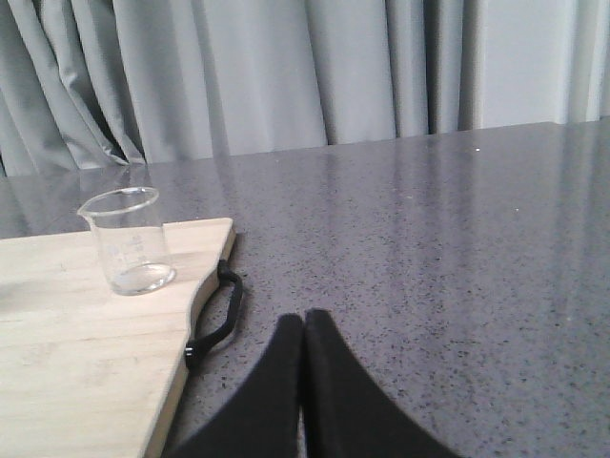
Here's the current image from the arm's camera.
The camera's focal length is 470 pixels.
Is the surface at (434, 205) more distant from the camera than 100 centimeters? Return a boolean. false
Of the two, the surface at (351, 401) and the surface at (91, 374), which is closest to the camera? the surface at (351, 401)
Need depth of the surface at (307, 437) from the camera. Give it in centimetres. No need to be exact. approximately 10 centimeters
